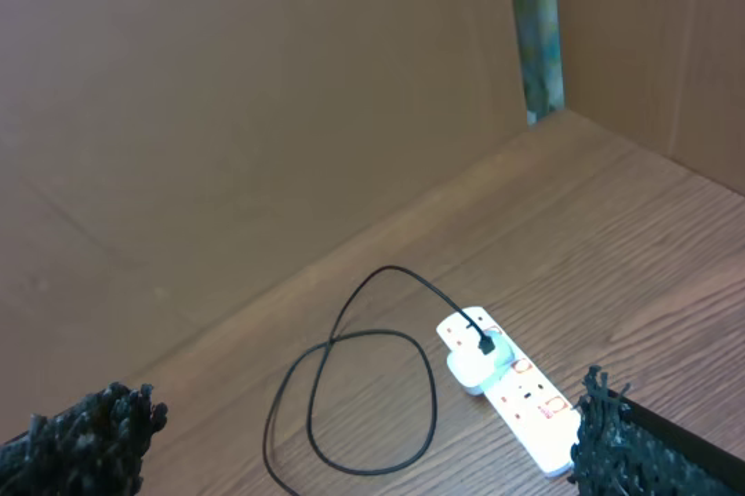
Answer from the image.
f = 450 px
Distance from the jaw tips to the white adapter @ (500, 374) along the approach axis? ~0.317 metres.
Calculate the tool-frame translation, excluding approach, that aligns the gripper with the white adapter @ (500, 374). 0.143 metres to the right and 0.260 metres down.
